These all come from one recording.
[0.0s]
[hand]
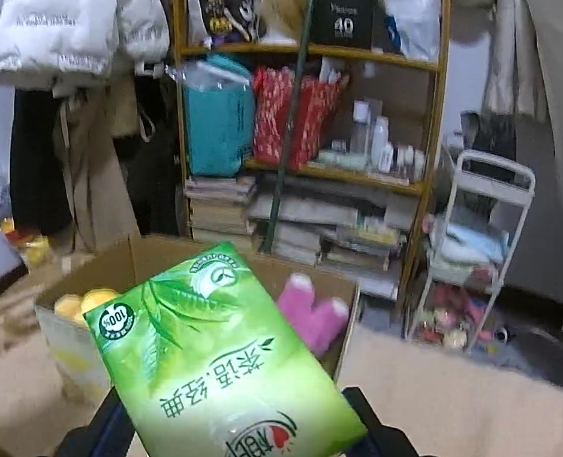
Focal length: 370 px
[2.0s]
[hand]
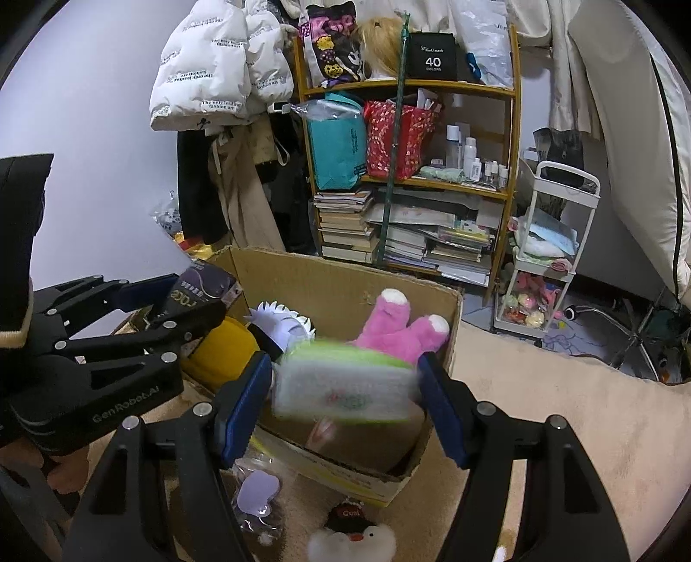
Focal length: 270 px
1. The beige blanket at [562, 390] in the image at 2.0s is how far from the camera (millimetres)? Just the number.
206
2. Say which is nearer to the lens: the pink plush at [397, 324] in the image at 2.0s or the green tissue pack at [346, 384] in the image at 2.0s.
green tissue pack
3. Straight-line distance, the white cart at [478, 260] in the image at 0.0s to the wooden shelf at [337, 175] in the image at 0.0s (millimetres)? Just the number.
410
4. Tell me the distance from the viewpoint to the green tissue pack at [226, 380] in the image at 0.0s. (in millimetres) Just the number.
86
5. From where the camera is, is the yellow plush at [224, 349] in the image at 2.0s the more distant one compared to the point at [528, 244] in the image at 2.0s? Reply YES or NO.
NO
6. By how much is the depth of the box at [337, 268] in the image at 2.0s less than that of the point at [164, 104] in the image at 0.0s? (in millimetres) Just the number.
911
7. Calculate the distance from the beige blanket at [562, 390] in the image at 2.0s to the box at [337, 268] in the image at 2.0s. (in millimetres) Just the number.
281
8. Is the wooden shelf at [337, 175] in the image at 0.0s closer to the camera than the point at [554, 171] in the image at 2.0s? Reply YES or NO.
NO
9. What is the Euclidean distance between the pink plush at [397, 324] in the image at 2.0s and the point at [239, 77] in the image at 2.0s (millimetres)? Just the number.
751
